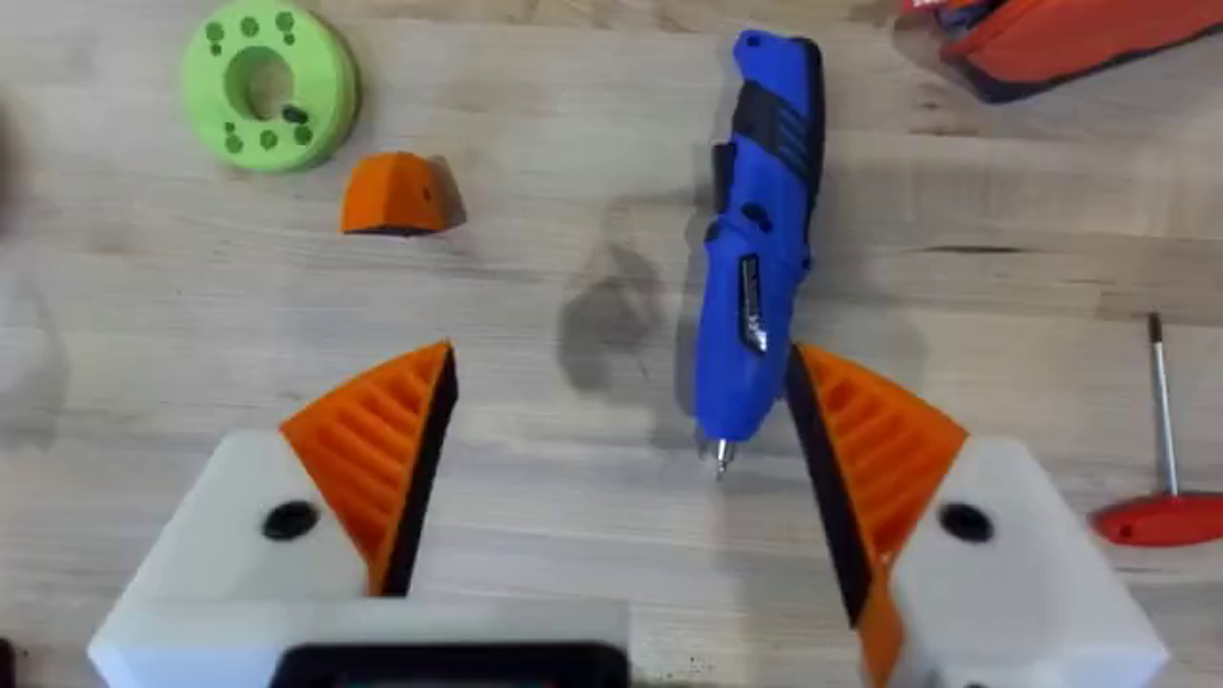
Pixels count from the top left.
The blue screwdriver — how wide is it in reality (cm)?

5.3 centimetres

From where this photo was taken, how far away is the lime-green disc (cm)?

38.0 centimetres

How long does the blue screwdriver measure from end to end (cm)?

21.2 centimetres

